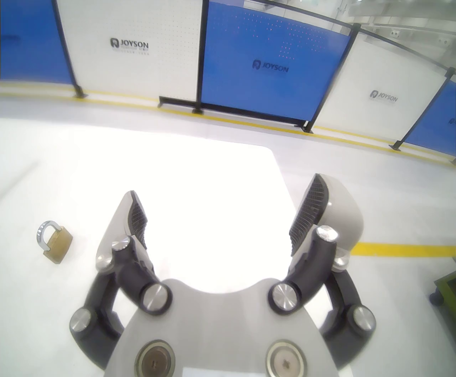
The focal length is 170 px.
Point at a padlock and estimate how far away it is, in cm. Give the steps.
Location: (53, 242)
Endpoints: (44, 255), (60, 226)
Apparent span = sqrt((60 - 44)^2 + (255 - 226)^2) = 33 px
Physical span: about 4.2 cm
Depth = focal length * physical span / apparent span = 170 * 4.2 / 33 = 21.6 cm
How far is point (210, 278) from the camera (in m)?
0.258
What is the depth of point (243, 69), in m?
1.825
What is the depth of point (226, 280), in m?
0.259
